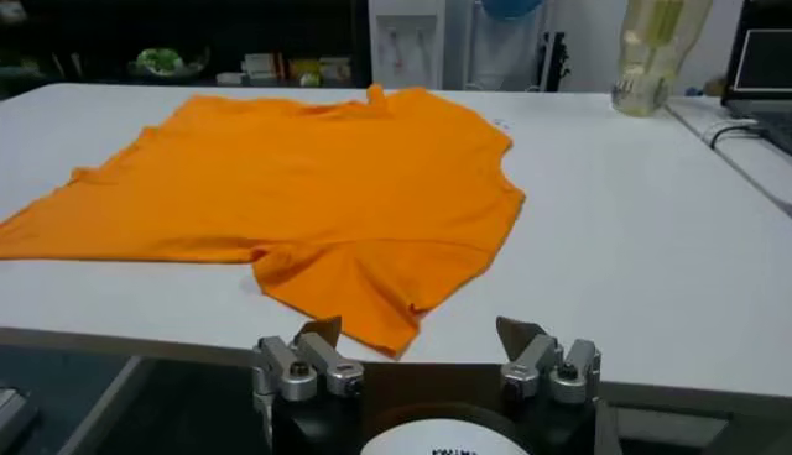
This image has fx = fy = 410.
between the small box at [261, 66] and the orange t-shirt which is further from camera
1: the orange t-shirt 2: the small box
2

